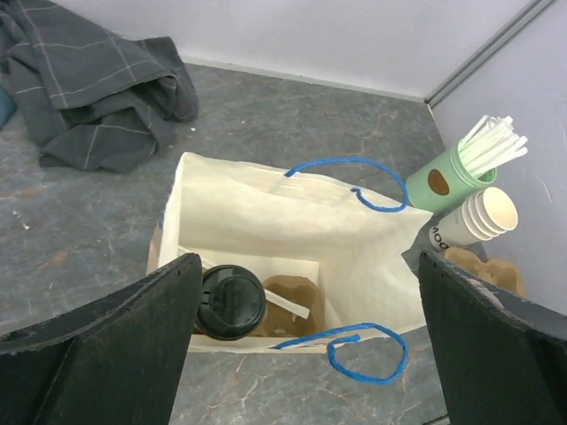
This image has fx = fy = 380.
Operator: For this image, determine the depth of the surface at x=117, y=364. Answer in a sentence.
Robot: Along the camera's viewing axis, the surface at x=117, y=364 is 8.8 centimeters out.
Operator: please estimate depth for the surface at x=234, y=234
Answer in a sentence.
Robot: In this image, the depth of the surface at x=234, y=234 is roughly 50.7 centimeters.
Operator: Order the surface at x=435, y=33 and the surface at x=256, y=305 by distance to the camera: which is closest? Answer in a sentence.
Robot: Between the surface at x=435, y=33 and the surface at x=256, y=305, the lens is nearest to the surface at x=256, y=305.
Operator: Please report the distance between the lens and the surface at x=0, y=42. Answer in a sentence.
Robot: Seen from the camera, the surface at x=0, y=42 lies at a depth of 60.2 centimeters.
